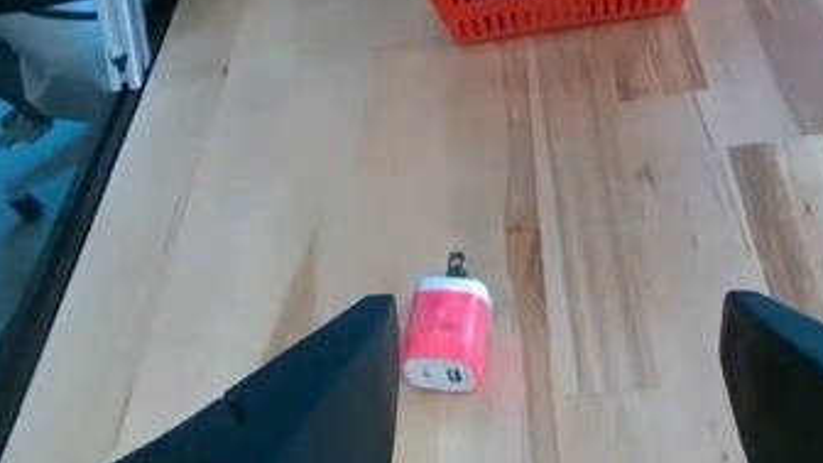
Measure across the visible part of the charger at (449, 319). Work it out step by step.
Physical size ≈ 5.3 cm
Endpoints: (442, 390), (456, 253)
Size in pixels = √((456 - 442)² + (390 - 253)²) = 138 px
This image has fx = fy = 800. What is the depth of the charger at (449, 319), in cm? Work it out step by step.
Depth = focal length · physical size / size in pixels = 800 · 5.3 / 138 = 30.7 cm
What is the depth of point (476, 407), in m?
0.302
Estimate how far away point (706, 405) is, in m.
0.287
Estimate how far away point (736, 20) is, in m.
0.419
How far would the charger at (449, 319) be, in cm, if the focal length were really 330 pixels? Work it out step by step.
Depth = focal length · physical size / size in pixels = 330 · 5.3 / 138 = 12.7 cm
